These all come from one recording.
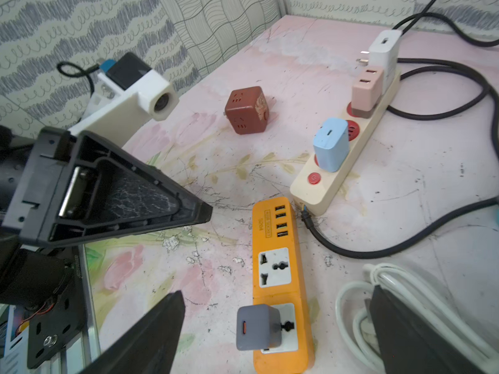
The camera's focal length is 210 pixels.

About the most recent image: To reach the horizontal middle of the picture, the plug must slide left.
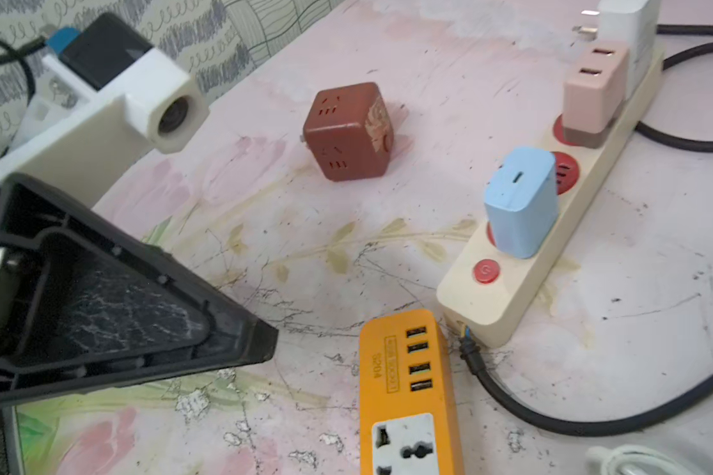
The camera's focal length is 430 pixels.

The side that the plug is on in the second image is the right.
